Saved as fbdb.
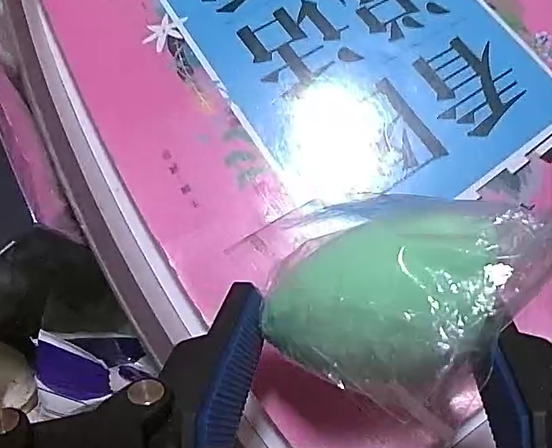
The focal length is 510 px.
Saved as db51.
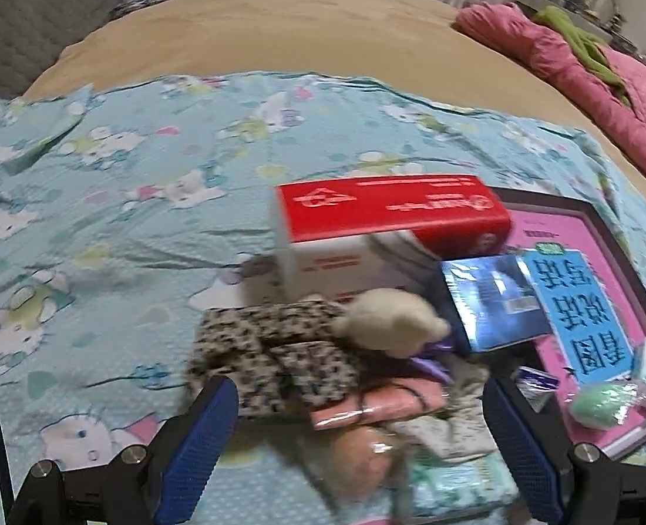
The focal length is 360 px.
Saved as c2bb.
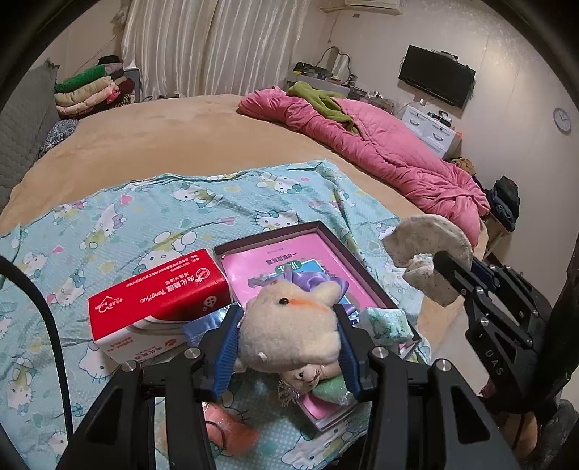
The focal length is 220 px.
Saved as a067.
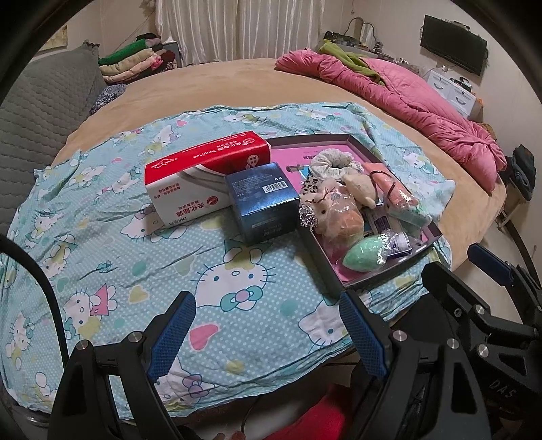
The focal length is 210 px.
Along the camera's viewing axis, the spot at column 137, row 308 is 20.8 centimetres out.
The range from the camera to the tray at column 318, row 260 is 24.7 centimetres.
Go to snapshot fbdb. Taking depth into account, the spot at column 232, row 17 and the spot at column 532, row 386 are 16.9 centimetres apart.
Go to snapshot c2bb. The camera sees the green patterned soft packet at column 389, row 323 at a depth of 26.6 centimetres.
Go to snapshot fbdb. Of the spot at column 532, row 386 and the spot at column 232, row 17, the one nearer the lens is the spot at column 532, row 386.
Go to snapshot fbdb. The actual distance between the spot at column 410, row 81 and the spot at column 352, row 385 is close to 11.9 centimetres.
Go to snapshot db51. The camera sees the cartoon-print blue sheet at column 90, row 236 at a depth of 28.6 centimetres.
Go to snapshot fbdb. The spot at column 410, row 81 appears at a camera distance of 17.5 centimetres.
